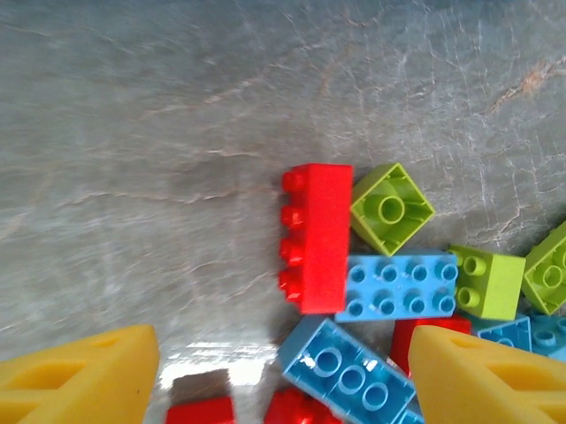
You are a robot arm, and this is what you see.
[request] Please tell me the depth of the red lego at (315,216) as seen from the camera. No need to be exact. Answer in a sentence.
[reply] It's 0.14 m away.
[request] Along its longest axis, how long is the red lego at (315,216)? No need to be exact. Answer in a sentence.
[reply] That's around 0.06 m.
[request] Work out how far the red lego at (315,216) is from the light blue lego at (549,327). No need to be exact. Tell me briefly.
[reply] Looks like 0.15 m.
